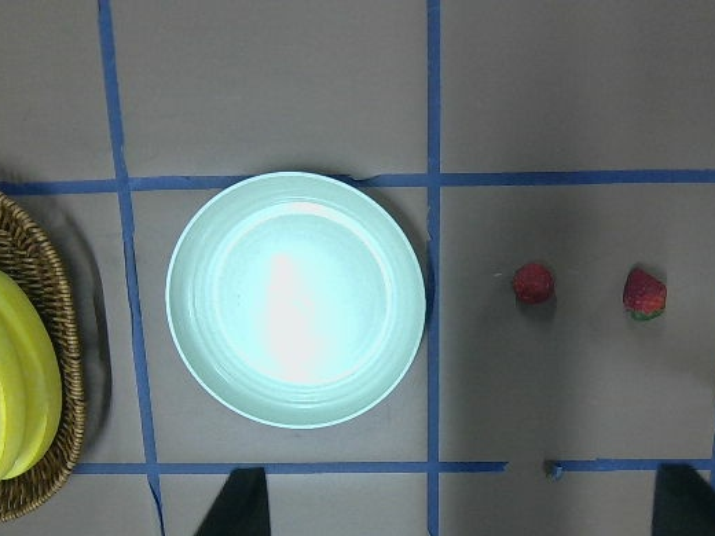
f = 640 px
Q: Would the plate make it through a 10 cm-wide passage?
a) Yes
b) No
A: b) No
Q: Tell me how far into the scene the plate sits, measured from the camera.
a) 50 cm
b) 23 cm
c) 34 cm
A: a) 50 cm
